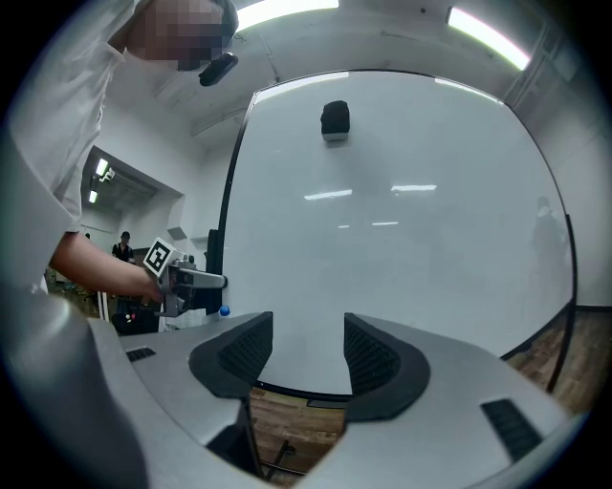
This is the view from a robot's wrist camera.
farther from lens, the spot at pixel <184, 224> or the black eraser at <335, 121> = the spot at pixel <184, 224>
closest to lens, the spot at pixel <195, 322> or the spot at pixel <365, 180> = the spot at pixel <365, 180>
the spot at pixel <298, 350> distance from lens = 19.5 centimeters
